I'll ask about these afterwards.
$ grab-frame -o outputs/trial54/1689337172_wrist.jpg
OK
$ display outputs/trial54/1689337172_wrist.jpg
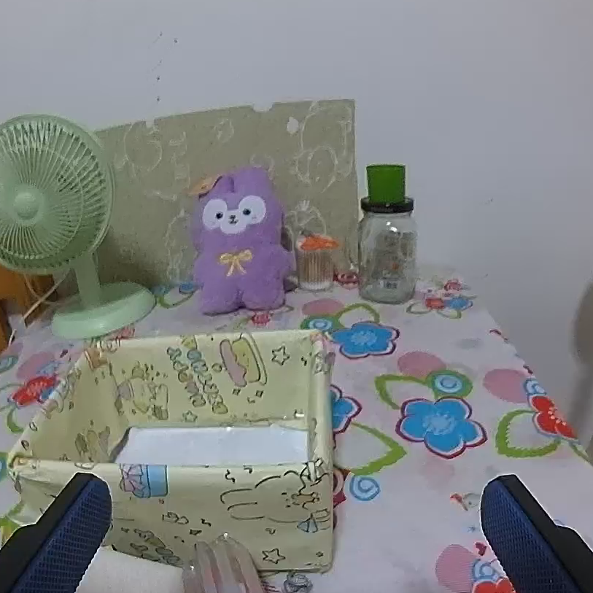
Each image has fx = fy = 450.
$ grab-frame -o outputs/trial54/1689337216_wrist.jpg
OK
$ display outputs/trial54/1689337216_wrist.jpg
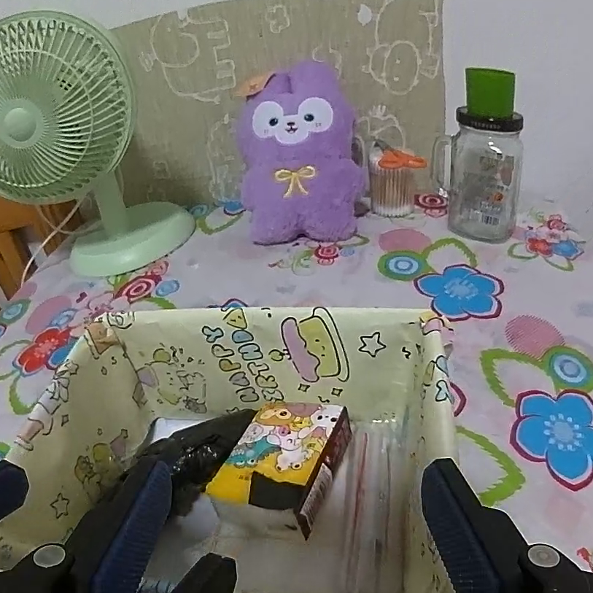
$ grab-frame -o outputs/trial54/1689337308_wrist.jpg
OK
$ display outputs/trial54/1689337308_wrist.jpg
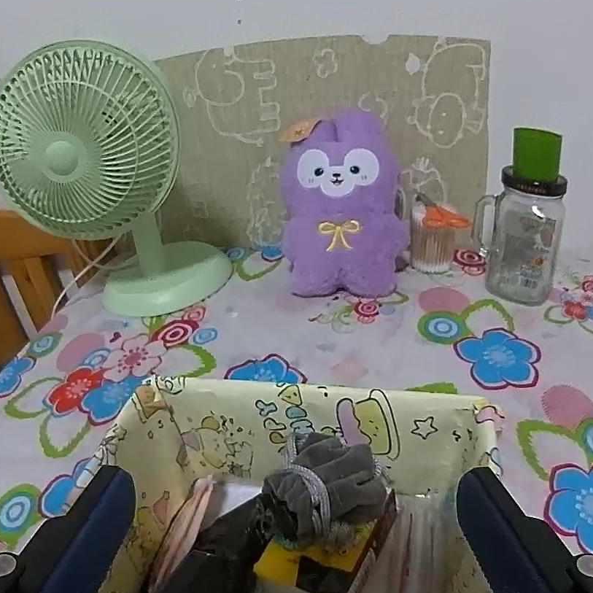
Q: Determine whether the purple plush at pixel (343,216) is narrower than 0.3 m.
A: yes
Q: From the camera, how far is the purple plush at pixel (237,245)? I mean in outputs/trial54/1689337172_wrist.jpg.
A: The purple plush at pixel (237,245) sits about 0.601 m away.
